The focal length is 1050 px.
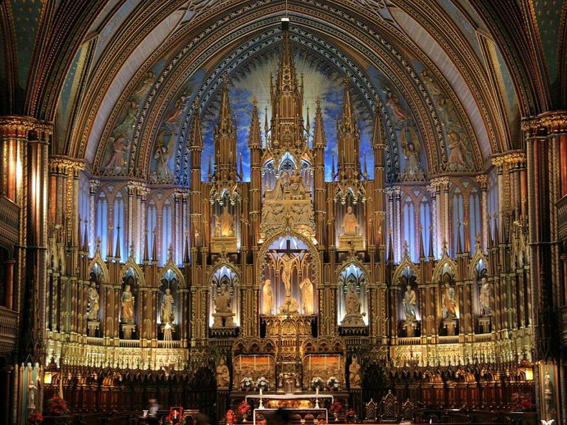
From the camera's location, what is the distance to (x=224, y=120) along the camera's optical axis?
158 feet

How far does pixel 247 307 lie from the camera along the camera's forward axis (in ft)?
150

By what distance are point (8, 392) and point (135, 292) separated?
41.0ft

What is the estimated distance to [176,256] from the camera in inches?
1894

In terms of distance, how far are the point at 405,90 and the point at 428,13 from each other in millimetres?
5203

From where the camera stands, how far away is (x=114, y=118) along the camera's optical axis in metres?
46.3

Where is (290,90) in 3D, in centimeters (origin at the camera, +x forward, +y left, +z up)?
(4756, -32, 555)

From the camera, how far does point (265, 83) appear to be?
50.9 meters

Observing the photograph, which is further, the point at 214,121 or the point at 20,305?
the point at 214,121

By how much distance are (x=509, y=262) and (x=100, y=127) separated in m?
18.3

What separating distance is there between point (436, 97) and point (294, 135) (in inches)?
261

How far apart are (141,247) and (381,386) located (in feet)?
40.3

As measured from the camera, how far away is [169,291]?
46.6m

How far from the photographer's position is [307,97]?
51.0 meters

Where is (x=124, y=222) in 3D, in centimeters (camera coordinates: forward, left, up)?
(4662, 705, -42)

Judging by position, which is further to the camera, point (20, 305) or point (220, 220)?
point (220, 220)

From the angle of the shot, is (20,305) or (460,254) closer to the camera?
(20,305)

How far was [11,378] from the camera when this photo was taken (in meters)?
34.2

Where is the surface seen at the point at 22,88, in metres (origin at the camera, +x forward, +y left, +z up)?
(36.06, 8.97, 4.27)

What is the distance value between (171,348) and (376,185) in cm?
1162

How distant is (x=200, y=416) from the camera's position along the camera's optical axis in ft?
61.0
